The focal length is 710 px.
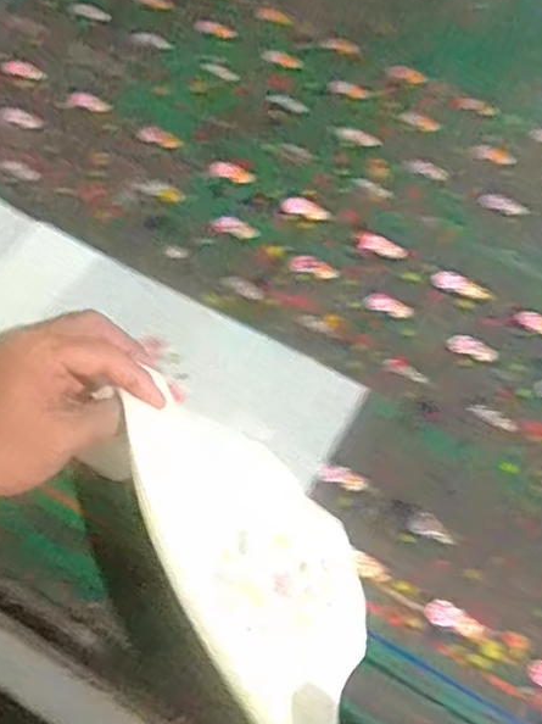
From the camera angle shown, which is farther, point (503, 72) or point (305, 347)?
point (503, 72)

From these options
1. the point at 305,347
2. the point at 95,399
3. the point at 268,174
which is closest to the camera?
the point at 95,399

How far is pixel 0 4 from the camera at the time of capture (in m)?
0.768

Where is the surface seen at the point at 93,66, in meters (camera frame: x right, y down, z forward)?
(-0.171, -0.282, 0.722)

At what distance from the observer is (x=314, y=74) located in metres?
0.730

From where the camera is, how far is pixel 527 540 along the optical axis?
1.604 ft

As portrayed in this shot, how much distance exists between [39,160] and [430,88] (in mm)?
379

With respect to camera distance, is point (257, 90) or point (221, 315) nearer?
point (221, 315)

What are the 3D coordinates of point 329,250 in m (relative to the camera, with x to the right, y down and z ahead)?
(0.050, -0.093, 0.616)

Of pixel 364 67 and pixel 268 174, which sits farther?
pixel 364 67

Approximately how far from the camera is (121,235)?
61.0 centimetres

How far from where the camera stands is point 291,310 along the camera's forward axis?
58.3 cm

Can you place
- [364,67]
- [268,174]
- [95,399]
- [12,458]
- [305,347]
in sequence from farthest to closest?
[364,67] → [268,174] → [305,347] → [95,399] → [12,458]

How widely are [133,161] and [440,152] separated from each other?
281mm

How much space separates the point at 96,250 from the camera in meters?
0.601

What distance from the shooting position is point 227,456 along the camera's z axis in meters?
0.463

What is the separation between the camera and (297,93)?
717 mm

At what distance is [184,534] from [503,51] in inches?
25.05

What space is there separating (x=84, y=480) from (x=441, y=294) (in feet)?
1.053

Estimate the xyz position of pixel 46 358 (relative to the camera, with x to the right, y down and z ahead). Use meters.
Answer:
(-0.125, 0.000, 0.400)

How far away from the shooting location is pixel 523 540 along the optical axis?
48.9 cm

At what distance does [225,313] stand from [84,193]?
6.74 inches

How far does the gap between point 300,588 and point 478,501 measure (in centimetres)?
15.5
